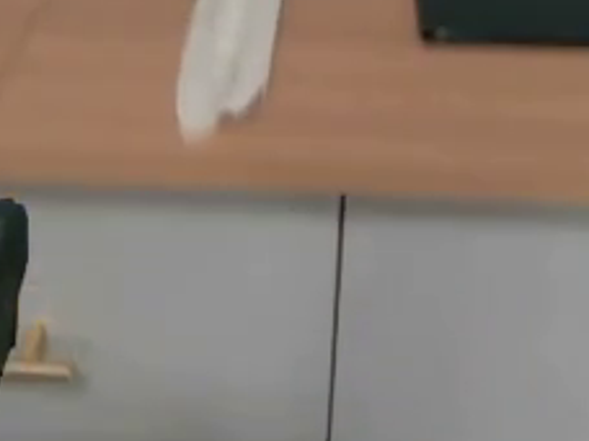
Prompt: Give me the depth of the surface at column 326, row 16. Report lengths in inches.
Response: 16.4 inches.

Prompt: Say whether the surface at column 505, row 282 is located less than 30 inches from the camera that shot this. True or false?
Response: True.

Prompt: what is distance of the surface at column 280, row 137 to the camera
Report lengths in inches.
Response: 13.2 inches.

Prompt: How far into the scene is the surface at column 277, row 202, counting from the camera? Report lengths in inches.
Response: 13.6 inches.

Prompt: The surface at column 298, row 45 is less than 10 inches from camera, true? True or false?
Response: False.

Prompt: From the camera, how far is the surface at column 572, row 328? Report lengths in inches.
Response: 15.6 inches.

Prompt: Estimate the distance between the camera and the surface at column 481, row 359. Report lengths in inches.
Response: 16.4 inches.

